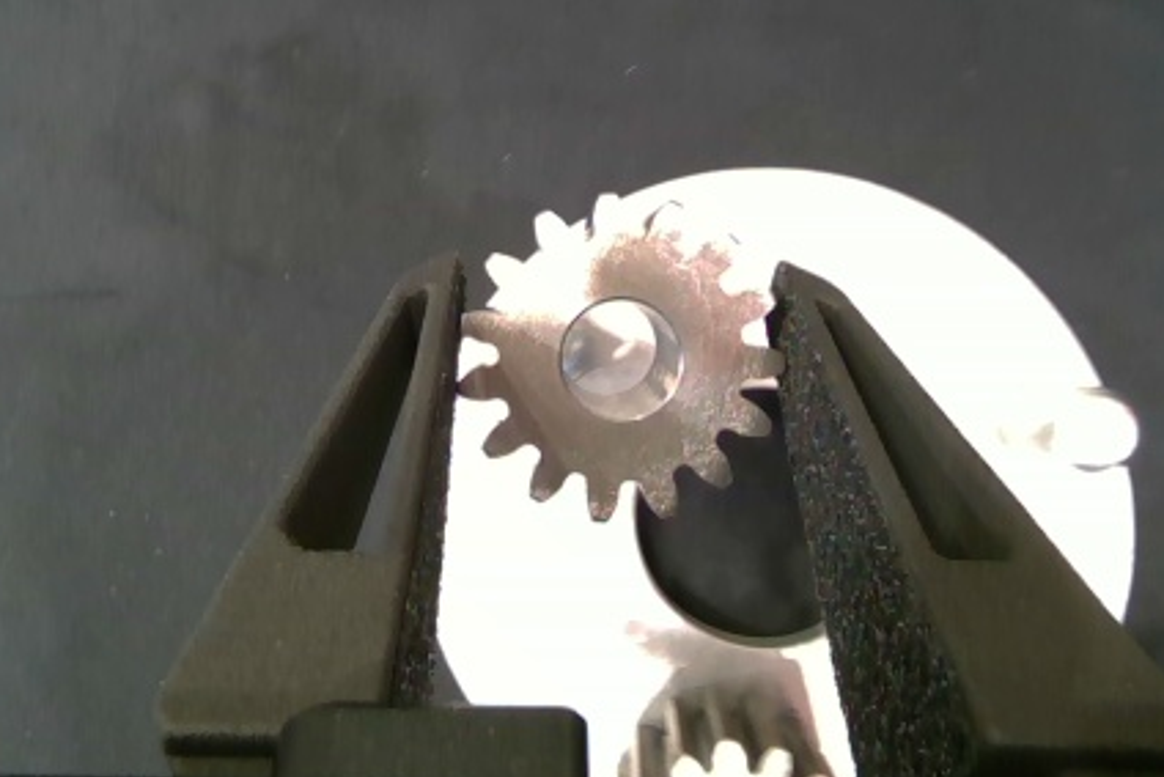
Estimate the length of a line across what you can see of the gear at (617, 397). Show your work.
Physical span ≈ 3.8 cm
Edge pixels: (613, 509), (626, 210)
Apparent span = sqrt((626 - 613)^2 + (509 - 210)^2) = 299 px
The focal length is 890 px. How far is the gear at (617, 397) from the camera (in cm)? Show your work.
Depth = focal length * physical span / apparent span = 890 * 3.8 / 299 = 11.3 cm
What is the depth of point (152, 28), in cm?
19.5
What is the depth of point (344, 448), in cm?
8.9
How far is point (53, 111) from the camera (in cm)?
19.6
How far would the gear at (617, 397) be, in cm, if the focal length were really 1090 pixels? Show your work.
Depth = focal length * physical span / apparent span = 1090 * 3.8 / 299 = 13.9 cm
